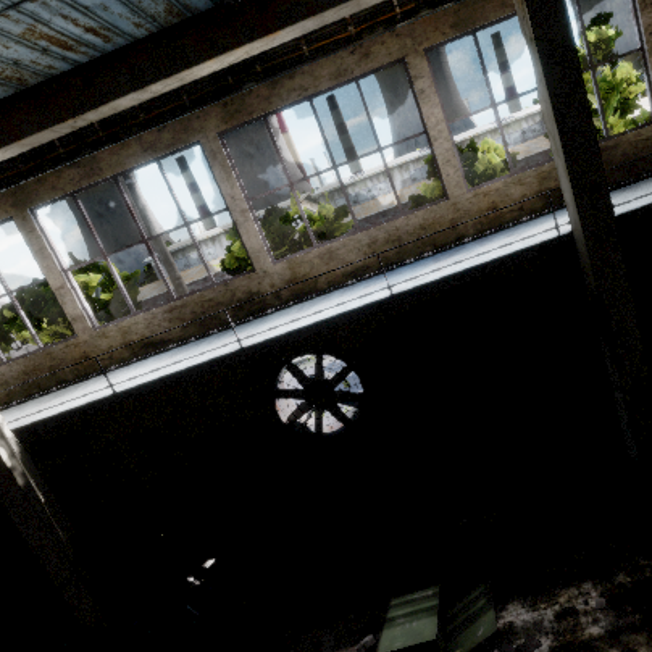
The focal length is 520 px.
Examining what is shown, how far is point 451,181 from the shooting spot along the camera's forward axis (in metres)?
9.78

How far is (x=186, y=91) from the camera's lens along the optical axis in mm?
9962

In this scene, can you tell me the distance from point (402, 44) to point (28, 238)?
817 centimetres

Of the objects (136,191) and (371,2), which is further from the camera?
(136,191)

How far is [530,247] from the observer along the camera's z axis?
750 cm

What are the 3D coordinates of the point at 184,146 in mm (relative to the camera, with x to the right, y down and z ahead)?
(-2590, -3400, 10373)

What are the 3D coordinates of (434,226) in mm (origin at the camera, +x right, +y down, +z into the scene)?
(2193, -1939, 10025)

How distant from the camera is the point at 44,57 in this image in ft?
31.3

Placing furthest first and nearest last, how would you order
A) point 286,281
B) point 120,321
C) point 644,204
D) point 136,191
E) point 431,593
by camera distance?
point 136,191 > point 120,321 > point 286,281 > point 644,204 > point 431,593

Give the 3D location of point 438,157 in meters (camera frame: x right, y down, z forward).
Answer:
(2.18, -3.18, 9.70)

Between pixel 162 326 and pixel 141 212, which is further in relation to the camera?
pixel 141 212

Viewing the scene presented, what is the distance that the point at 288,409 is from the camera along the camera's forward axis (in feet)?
39.2

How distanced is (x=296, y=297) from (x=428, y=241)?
115 inches

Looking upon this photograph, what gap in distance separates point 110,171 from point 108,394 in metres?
4.40

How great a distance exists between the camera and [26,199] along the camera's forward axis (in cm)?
1099

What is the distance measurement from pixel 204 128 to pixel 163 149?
0.89m

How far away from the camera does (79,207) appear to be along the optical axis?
10961 millimetres

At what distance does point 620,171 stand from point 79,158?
10.3 metres

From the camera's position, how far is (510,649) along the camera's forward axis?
19.3 feet

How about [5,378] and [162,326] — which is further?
[5,378]

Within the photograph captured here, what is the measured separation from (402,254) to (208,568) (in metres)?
7.22

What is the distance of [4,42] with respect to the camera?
8.69 m

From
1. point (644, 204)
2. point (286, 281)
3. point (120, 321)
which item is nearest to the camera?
point (644, 204)
